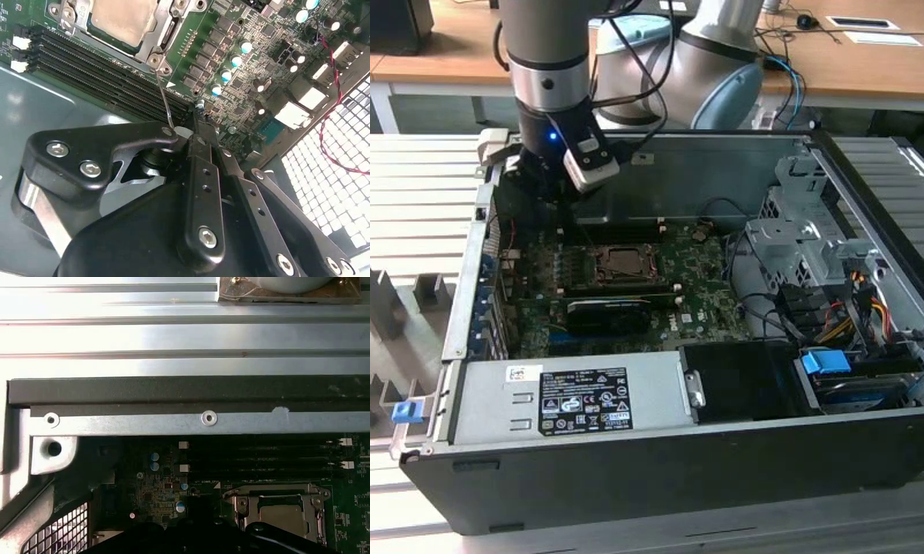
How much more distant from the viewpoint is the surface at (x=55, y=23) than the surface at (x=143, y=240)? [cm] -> 11.5
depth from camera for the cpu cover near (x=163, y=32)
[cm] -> 17.0
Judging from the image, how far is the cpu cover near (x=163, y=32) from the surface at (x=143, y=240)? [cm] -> 15.3
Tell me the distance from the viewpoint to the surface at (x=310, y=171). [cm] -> 16.0
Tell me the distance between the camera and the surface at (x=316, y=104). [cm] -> 17.2
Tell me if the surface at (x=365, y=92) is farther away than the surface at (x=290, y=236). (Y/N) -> Y
